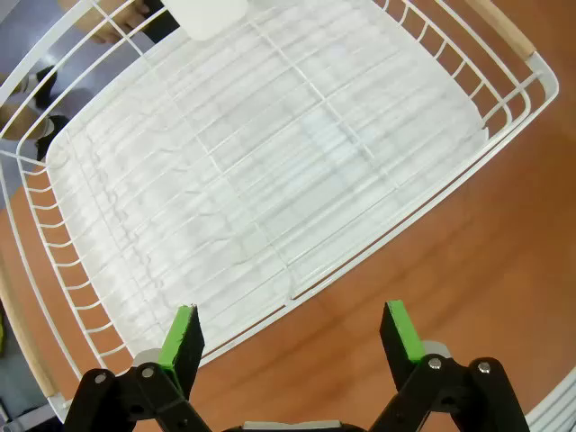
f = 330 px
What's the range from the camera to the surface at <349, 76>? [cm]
29.9 centimeters, roughly.
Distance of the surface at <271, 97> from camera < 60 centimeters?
yes
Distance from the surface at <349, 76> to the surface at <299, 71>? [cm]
Close to 5.1 centimeters.
